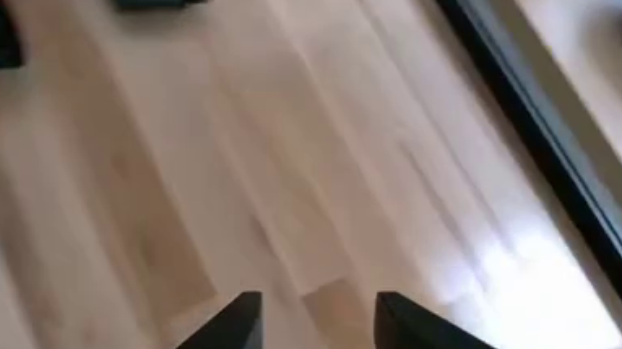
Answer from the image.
Query: Give me the range from the camera to the spot at (306, 213). Answer in cm. Reply in plain English.
Result: Estimated at 31.6 centimeters.
Query: What is the distance between the camera and the spot at (455, 18) (cm)? Reply in plain English.
Result: That's 49.4 centimeters.
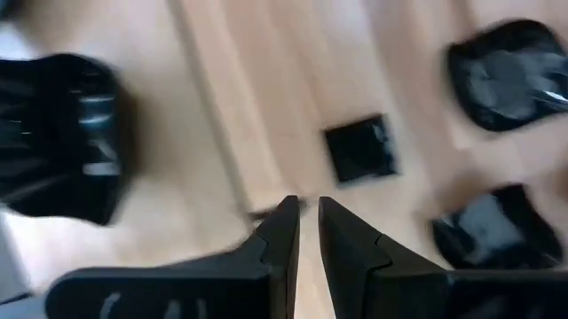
Query: Give me the range from the camera to the spot at (327, 42). Answer in cm. Reply in plain English.
Result: Estimated at 28.3 centimeters.
Query: What is the distance between the camera and the spot at (207, 208) (cm)? Reply in plain English.
Result: That's 17.2 centimeters.
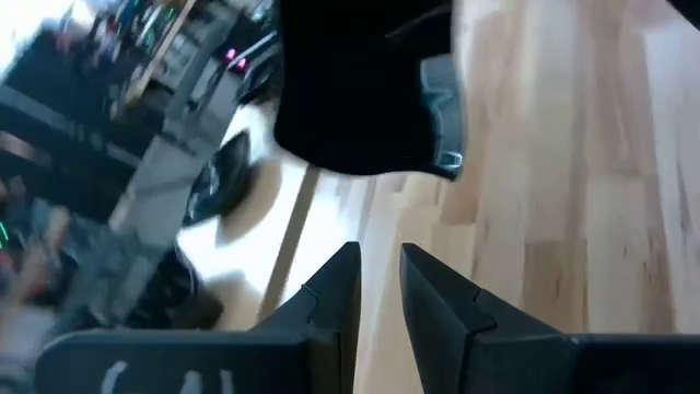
Query: Give me the range from the camera to the spot at (299, 199). Answer in cm. Reply in plain English.
Result: Estimated at 27.3 centimeters.
Query: What is the distance between the camera and the spot at (568, 57) (cm)? Reply in plain English.
Result: That's 34.3 centimeters.
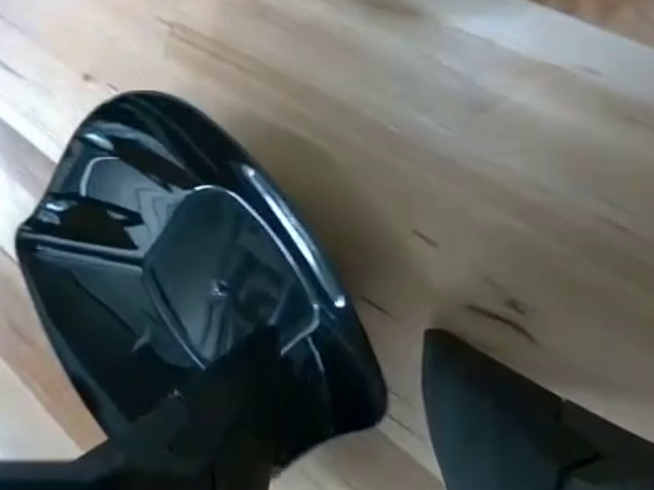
Query: Give me the range from the camera to the spot at (132, 72). Answer in cm. Reply in plain English.
Result: Estimated at 14.8 centimeters.
Query: What is the distance between the camera and the spot at (367, 311) (cm)? Reply in plain English.
Result: That's 11.8 centimeters.
